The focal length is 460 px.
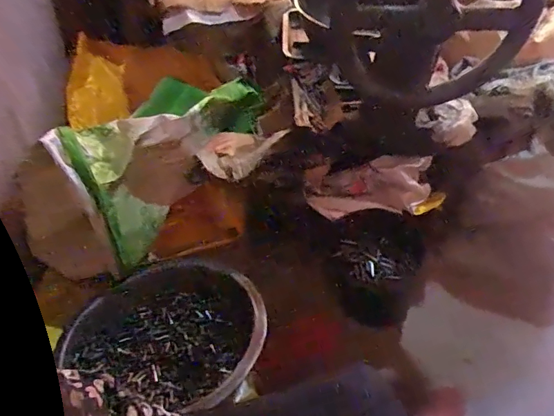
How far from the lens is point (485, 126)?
1025 mm

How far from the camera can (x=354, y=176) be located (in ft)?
3.501

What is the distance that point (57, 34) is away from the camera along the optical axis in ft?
3.949

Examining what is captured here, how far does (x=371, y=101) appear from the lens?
0.986m

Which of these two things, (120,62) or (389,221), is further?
(120,62)

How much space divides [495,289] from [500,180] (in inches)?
10.72

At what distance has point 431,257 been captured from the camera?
1.115m

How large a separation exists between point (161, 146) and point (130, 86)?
0.423 meters

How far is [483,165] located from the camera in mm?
1052

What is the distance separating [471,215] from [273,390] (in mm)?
636

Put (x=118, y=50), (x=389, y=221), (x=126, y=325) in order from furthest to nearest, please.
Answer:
1. (x=118, y=50)
2. (x=389, y=221)
3. (x=126, y=325)

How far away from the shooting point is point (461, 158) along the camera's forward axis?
3.452 ft

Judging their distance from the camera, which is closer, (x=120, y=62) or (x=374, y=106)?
(x=374, y=106)

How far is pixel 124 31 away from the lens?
1.185 m

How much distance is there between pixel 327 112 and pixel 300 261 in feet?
1.239

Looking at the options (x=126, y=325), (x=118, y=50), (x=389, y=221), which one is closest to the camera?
(x=126, y=325)

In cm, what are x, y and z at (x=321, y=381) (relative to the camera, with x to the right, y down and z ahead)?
(10.7, 41.5, 109.1)

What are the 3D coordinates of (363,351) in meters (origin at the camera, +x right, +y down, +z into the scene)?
(0.207, 0.343, 1.089)

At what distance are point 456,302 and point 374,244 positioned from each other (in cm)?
26.3

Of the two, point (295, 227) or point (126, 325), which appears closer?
point (126, 325)

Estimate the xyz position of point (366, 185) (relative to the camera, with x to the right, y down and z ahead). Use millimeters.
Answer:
(210, -53, 1069)

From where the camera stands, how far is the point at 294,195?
111.3 cm

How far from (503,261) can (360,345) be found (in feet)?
1.326
